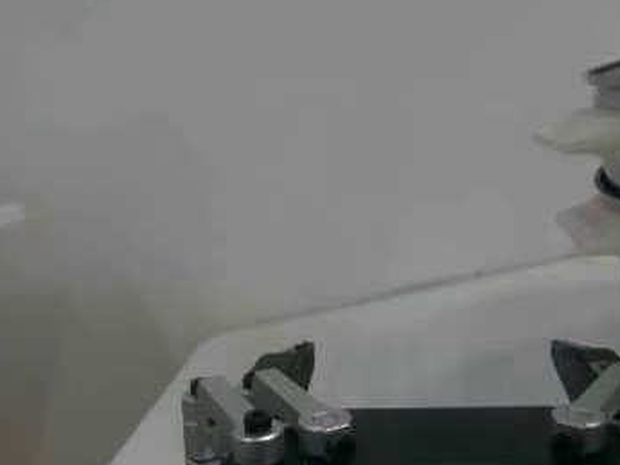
From this vantage point, how far off is pixel 88,429?
Seen from the camera, pixel 88,429 lies at a depth of 80.8 cm.
Depth of pixel 437,139 from the viewer?
Pixel 437,139 is at a depth of 63.9 cm.
How much distance separates the camera from pixel 177,412?
In camera coordinates, pixel 177,412 has a depth of 56.4 cm.
Compare pixel 601,334 with pixel 252,331: which one is closer to the camera?
Pixel 601,334 and pixel 252,331 differ in depth, and the closer of them is pixel 601,334.
i need the depth for pixel 4,101
The range from the camera to pixel 4,101 is 69.8 cm.
How far off is pixel 320,440 from whoever took this picture?
The camera is separated from pixel 320,440 by 16.6 cm.
